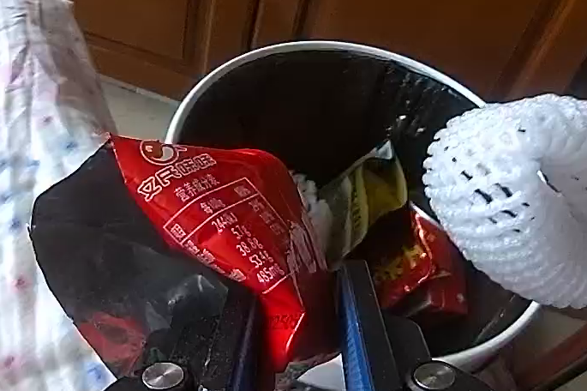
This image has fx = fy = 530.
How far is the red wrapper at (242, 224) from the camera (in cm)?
11.1
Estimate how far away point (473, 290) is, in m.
0.30
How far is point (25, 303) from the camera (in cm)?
18.9
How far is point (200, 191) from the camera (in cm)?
10.5
